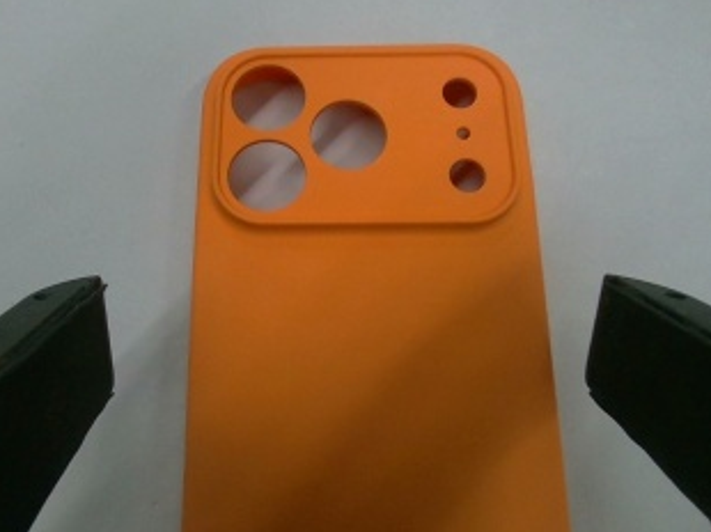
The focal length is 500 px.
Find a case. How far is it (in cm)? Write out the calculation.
Location: (372, 333)
Edges: (193, 292), (542, 292)
Size in pixels = 542 - 193 = 349 px
True size ~ 7.4 cm
Depth = focal length * true size / size in pixels = 500 * 7.4 / 349 = 10.6 cm
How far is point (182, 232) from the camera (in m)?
0.12
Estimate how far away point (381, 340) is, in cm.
10.4
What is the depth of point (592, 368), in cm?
9.4
